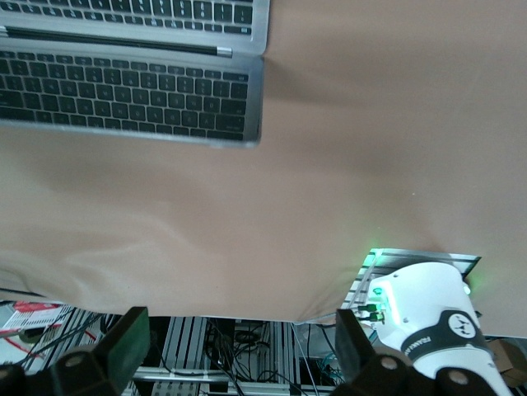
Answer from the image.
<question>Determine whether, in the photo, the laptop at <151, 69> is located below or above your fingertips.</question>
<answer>In the photo, the laptop at <151, 69> is above the fingertips.</answer>
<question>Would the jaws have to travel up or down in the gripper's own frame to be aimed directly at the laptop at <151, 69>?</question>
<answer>Move up.</answer>
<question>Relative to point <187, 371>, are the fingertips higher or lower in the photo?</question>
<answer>The fingertips are higher in the photo.</answer>
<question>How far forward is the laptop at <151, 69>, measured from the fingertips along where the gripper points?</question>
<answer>0.189 meters more.</answer>
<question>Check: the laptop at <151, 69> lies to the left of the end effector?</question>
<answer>Yep.</answer>
